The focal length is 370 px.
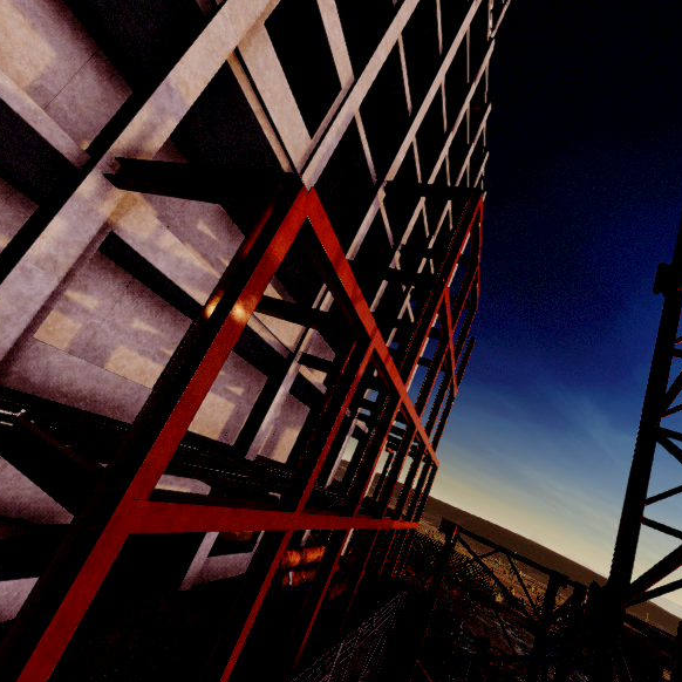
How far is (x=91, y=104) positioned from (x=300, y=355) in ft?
28.9

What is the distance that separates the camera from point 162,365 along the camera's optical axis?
13.2 m

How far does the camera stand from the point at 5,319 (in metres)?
5.52

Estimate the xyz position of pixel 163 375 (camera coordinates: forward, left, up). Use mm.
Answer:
(3926, 1869, -368)

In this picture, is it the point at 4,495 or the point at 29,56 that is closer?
the point at 29,56

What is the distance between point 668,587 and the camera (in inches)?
177

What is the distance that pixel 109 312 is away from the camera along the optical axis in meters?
11.1

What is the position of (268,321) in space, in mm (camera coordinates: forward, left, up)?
(11338, 2189, 571)

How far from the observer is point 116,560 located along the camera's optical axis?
10.8 metres

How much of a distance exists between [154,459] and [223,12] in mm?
8325

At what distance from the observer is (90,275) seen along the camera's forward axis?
10371 mm

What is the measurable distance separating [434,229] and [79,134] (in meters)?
18.8

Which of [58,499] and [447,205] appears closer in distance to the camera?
[58,499]

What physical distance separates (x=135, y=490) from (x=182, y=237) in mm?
10811

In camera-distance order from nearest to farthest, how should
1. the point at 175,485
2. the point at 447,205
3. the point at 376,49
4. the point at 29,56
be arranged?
the point at 29,56 < the point at 376,49 < the point at 175,485 < the point at 447,205

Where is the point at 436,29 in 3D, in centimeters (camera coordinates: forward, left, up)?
(1678, -419, 1369)

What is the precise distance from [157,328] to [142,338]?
1.97 feet

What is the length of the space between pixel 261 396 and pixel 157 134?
811 centimetres

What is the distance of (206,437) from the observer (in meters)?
15.8

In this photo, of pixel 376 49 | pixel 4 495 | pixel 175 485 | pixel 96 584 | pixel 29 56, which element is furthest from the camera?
pixel 175 485

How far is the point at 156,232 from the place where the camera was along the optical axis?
7.42 meters

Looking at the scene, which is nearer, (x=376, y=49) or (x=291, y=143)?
(x=291, y=143)

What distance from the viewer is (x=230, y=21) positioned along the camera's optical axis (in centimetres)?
748
